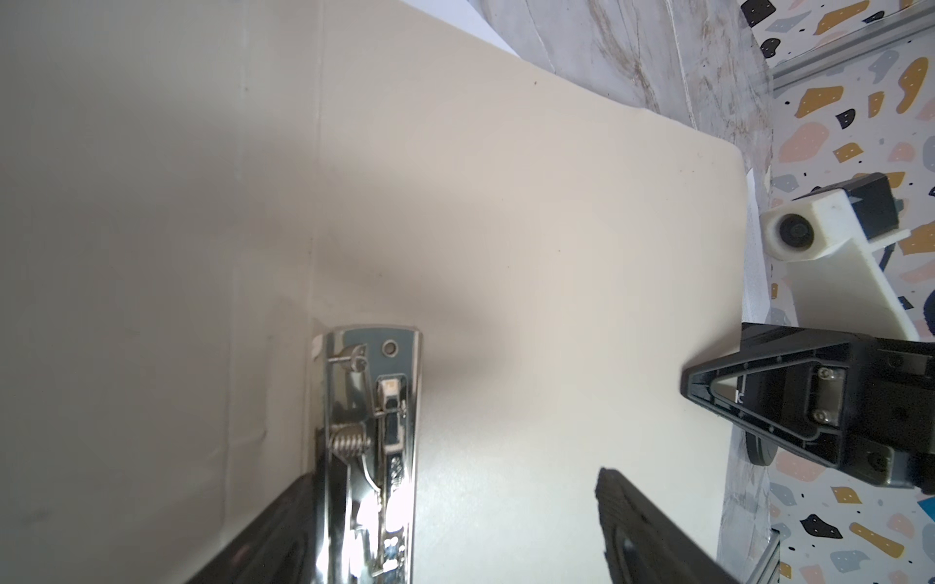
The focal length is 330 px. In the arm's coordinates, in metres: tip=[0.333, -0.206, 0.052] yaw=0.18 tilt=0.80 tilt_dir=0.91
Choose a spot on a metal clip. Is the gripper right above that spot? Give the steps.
Metal clip: pixel (365, 361)
Where the gripper would land: (420, 470)
Error right in the picture ≈ -0.018 m
Error up in the picture ≈ 0.035 m
Picture right, in the arm's axes = (cos(yaw), sin(yaw)) = (cos(0.18), sin(0.18)) = (0.984, 0.179)
Picture up, in the arm's axes = (-sin(yaw), cos(yaw)) = (-0.179, 0.984)
Move = error right · picture right + error up · picture up = -0.018 · (0.984, 0.179) + 0.035 · (-0.179, 0.984) = (-0.024, 0.031) m
New position = tip + move = (0.333, -0.206) + (-0.024, 0.031) = (0.309, -0.175) m
Length of the move = √((-0.024)² + 0.031²) = 0.039 m
Lined up (within 0.02 m)? 0.039 ≥ 0.02, so no
